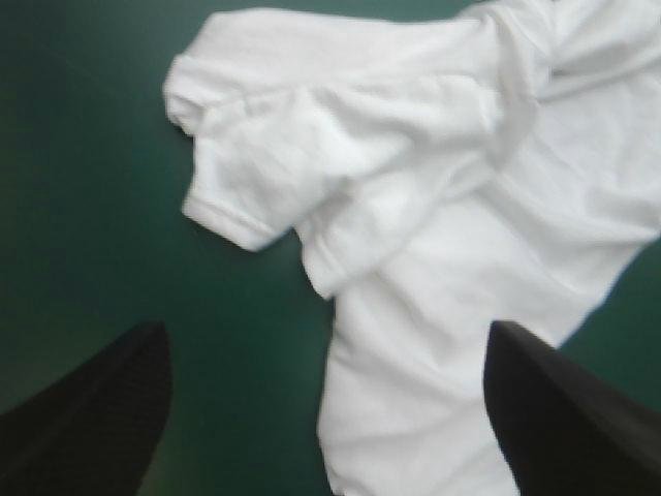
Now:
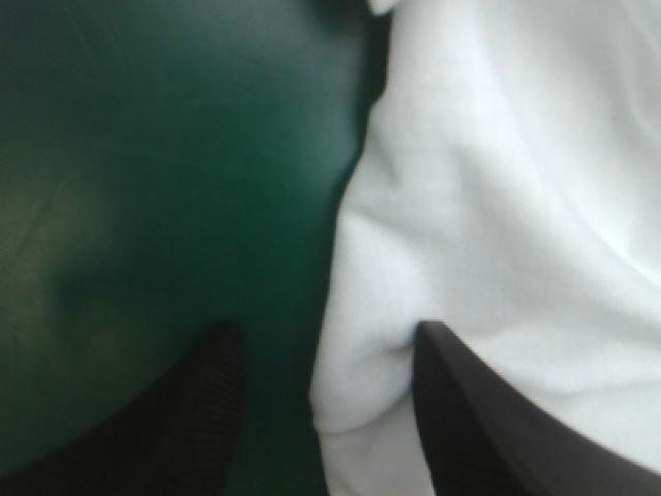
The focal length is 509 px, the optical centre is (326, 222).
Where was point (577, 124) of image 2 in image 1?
[411, 324]
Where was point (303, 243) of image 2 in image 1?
[316, 376]
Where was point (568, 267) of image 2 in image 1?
[416, 378]
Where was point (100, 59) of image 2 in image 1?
[247, 318]
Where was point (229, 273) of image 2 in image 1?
[290, 390]
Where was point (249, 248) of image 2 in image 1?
[297, 379]
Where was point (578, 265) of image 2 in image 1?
[420, 377]
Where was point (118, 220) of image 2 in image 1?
[251, 372]
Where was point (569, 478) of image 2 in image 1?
on the gripper
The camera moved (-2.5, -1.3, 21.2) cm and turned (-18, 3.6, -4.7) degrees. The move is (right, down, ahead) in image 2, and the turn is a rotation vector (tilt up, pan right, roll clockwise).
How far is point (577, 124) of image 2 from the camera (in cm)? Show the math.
Match in image 1: (411, 324)
Lens distortion: small
Corrected for the turn = (411, 324) rotated by (18, -3.6, 4.7) degrees = (375, 168)
Disparity in x = 375 - 577 = -202 px
Pixels from centre = 375 - 326 = 49 px
Depth = (focal length * move right - pixels from centre * move ahead) / disparity = (509 * (-2.5) - 49 * 21.2) / (-202) = (-1272.5 - 1038.8) / (-202) = -2311.3 / (-202) = 11.4 cm
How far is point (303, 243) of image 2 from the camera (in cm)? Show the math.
Match in image 1: (316, 376)
Lens distortion: small
Corrected for the turn = (316, 376) rotated by (18, -3.6, 4.7) degrees = (279, 209)
Disparity in y = 209 - 243 = -34 px
Pixels from centre = 209 - 222 = -13 px
Depth = (focal length * move down - pixels from centre * move ahead) / disparity = (509 * (-1.3) - (-13) * 21.2) / (-34) = (-661.7 - (-275.6)) / (-34) = -386.1 / (-34) = 11.4 cm
